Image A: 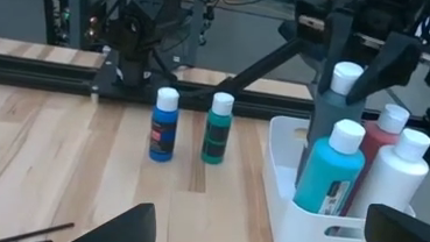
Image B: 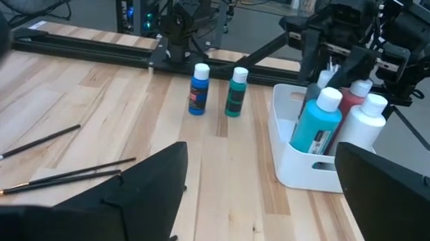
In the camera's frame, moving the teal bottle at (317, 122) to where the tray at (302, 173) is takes 0.9 cm to the left, 7.8 cm down and 4.6 cm forward.
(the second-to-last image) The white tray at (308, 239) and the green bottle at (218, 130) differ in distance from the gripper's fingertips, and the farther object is the green bottle.
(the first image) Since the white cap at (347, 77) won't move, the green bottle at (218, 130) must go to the right in the image to meet it.
